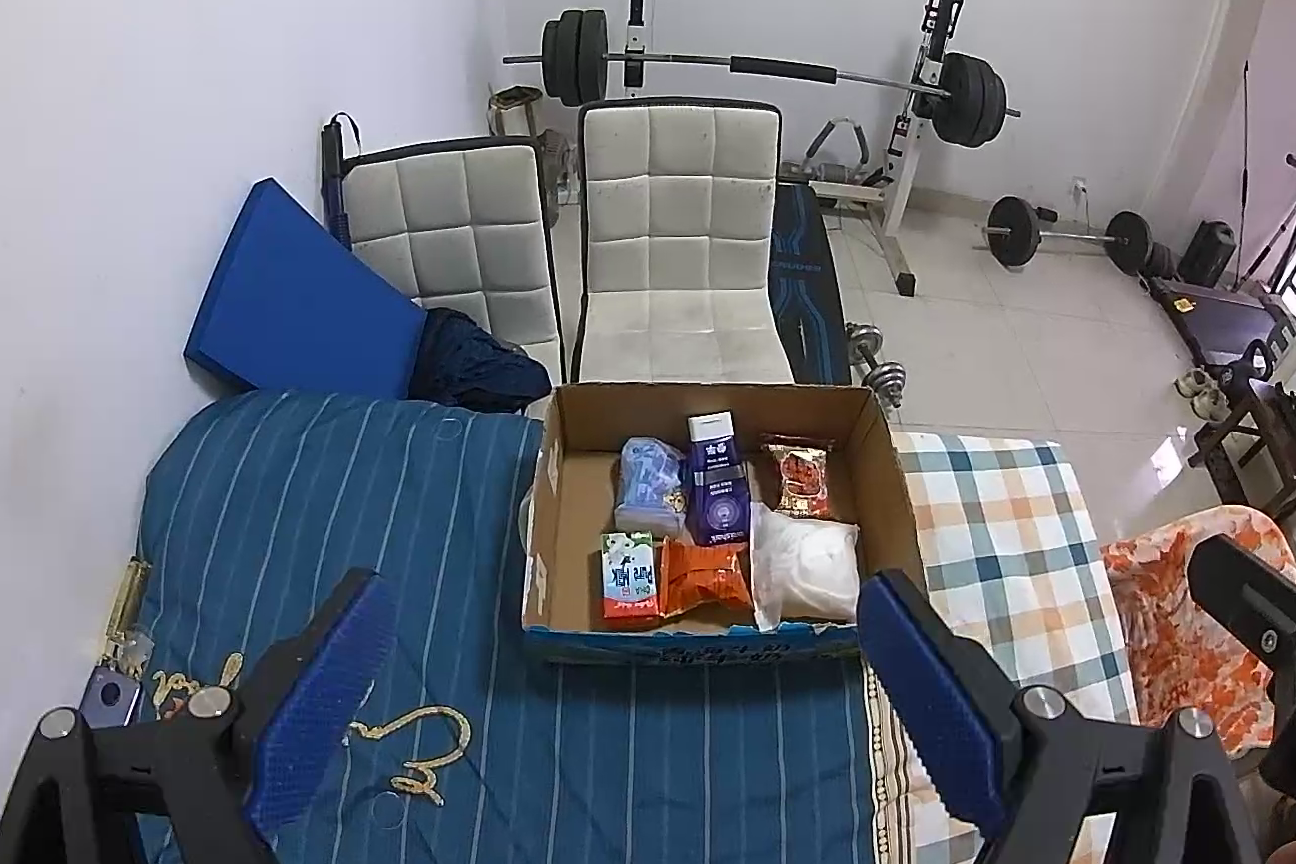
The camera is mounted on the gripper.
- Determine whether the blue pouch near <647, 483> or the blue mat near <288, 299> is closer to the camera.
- the blue pouch
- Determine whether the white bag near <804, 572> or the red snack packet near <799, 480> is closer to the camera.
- the white bag
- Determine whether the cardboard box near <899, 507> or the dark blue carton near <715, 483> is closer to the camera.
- the cardboard box
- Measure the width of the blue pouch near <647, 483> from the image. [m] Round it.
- 0.07 m
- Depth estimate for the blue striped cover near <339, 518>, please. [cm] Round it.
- 61 cm
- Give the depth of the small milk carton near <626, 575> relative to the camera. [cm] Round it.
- 56 cm
